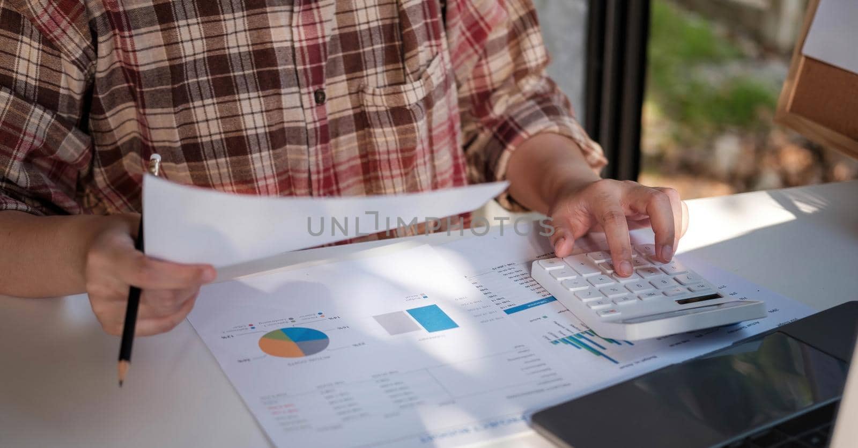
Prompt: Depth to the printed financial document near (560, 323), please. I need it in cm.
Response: 83.4 centimetres

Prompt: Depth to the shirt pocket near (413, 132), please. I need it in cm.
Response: 115.2 centimetres

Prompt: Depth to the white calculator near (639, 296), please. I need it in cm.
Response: 84.4 centimetres

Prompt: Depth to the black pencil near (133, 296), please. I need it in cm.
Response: 75.6 centimetres

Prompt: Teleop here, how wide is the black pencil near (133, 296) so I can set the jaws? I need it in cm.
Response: 0.6 centimetres

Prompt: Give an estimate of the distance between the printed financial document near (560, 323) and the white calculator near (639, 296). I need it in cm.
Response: 6.1 centimetres

